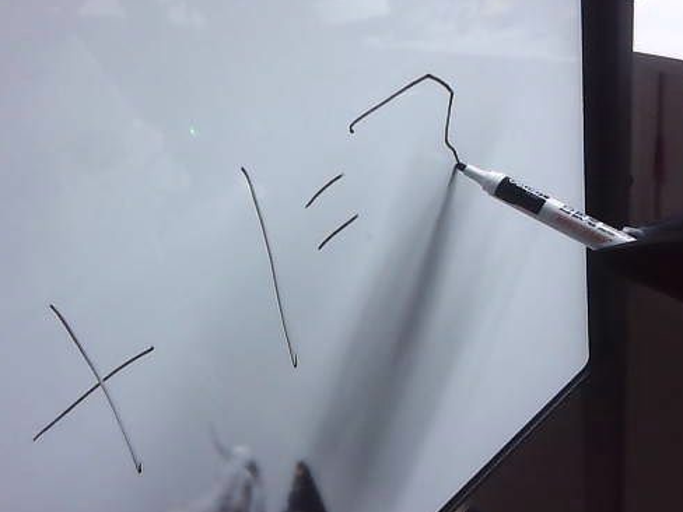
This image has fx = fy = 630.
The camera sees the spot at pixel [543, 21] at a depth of 39.5 cm.
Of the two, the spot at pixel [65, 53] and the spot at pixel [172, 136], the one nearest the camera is the spot at pixel [65, 53].
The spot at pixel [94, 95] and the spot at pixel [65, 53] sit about 1.8 cm from each other.
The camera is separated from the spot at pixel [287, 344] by 35.2 cm.
